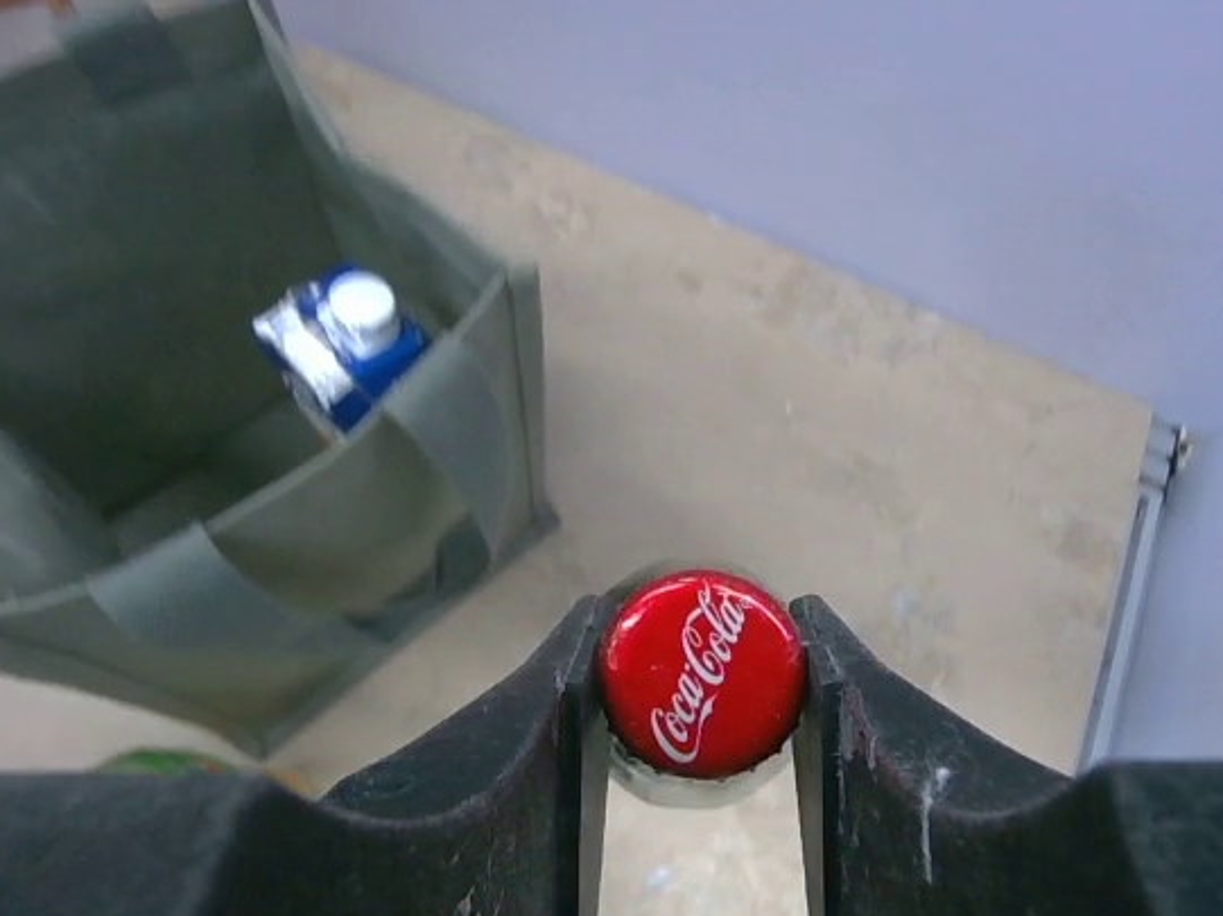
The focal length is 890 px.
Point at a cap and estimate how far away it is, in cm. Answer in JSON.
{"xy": [704, 670], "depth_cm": 11.0}
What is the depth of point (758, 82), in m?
0.633
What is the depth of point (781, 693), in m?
0.098
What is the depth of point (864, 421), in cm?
70.9
